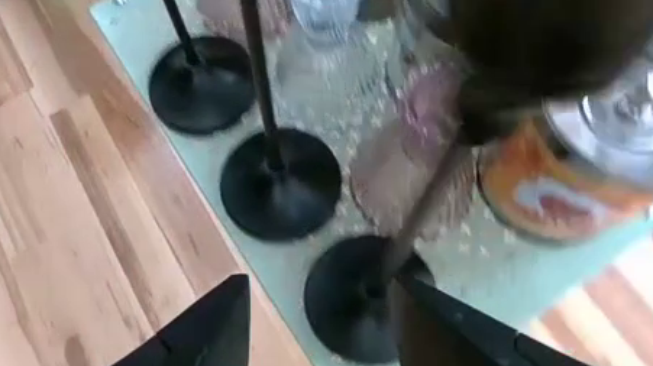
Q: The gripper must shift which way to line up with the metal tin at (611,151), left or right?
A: right
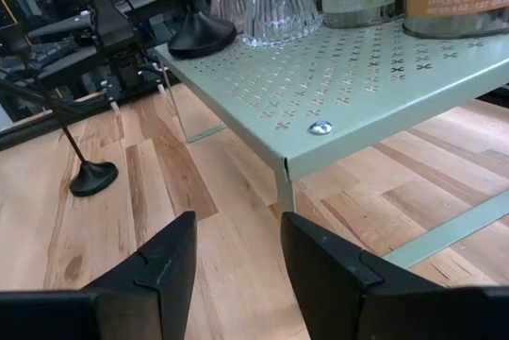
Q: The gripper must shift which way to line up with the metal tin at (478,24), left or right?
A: right
